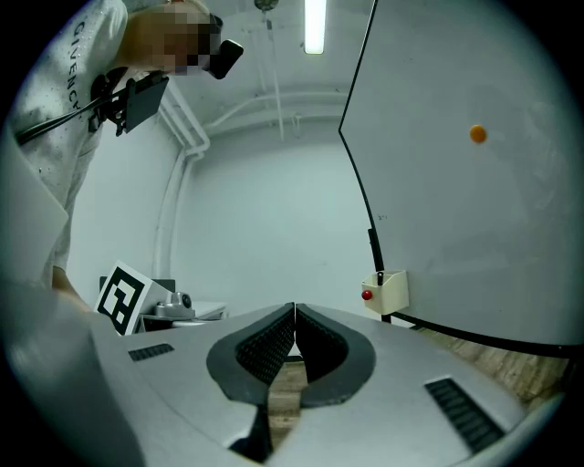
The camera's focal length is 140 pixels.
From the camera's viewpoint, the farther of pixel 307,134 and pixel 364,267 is pixel 307,134.
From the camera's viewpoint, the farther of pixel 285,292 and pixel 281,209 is pixel 281,209.
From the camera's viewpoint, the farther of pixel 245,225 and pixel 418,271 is pixel 245,225.
